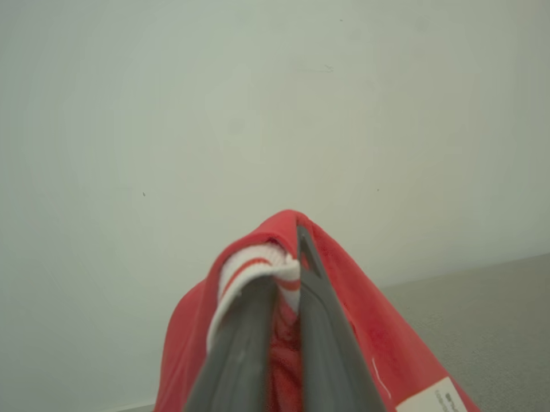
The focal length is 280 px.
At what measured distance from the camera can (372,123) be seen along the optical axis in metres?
0.66

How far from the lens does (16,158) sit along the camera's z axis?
0.59 metres

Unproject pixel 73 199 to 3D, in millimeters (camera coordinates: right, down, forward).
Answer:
(-419, -13, 611)

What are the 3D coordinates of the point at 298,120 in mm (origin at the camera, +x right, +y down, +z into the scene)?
(55, -193, 645)

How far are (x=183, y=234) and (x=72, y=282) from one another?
0.861 feet

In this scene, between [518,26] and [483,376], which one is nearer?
[483,376]

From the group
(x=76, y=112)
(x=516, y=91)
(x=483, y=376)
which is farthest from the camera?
(x=516, y=91)

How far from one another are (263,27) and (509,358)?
720 millimetres

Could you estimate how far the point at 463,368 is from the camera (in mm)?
321

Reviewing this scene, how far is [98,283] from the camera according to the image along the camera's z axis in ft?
2.10

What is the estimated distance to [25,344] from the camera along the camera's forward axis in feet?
2.08

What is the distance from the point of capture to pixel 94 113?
59.4 cm

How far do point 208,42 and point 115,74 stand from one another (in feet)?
0.64

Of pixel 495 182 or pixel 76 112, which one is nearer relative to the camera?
pixel 76 112

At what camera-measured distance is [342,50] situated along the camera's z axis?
2.067 ft

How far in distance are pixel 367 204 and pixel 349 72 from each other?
0.31 metres

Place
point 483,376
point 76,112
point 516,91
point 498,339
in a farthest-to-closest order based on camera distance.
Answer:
1. point 516,91
2. point 76,112
3. point 498,339
4. point 483,376

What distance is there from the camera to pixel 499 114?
0.69m

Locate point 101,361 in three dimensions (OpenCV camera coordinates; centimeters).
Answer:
(-41.6, 37.3, 66.2)

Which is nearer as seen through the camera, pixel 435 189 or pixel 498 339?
pixel 498 339

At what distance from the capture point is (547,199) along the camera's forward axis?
0.75m

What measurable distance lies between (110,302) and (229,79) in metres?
0.56

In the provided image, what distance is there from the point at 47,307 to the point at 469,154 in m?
1.08
